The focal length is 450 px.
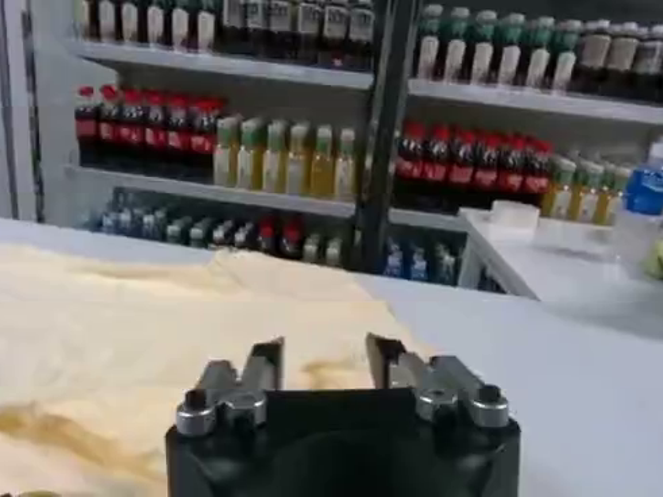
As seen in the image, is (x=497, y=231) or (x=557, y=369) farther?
(x=497, y=231)

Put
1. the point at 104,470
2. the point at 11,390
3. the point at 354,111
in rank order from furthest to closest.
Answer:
the point at 354,111 > the point at 11,390 > the point at 104,470

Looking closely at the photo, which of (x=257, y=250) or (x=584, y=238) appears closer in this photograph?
(x=584, y=238)

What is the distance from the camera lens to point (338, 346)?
1.283 feet

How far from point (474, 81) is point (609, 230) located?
0.527 metres

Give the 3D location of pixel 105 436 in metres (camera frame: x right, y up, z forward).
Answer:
(-0.131, -0.109, 0.252)

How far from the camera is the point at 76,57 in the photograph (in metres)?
1.322

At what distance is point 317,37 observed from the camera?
1.259 meters

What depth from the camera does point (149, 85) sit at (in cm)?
157.7

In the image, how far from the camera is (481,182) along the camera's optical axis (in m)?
1.289

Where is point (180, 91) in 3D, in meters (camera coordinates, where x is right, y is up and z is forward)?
(-0.534, 0.553, 1.564)

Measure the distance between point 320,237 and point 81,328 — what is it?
1.148 meters

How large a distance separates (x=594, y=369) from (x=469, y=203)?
3.139ft

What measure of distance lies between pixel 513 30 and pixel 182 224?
112.0 cm

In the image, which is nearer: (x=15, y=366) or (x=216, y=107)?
(x=15, y=366)

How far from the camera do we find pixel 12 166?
78.20 inches

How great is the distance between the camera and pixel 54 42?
123.6cm

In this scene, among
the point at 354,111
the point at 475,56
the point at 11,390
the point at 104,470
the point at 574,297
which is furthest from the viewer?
the point at 354,111

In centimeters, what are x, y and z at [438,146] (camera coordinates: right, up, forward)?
(30.2, 28.9, 128.7)

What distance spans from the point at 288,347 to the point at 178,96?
116.7cm

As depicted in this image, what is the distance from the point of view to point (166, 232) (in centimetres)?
138.4

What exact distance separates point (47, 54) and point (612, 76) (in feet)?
5.141

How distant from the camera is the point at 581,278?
688mm
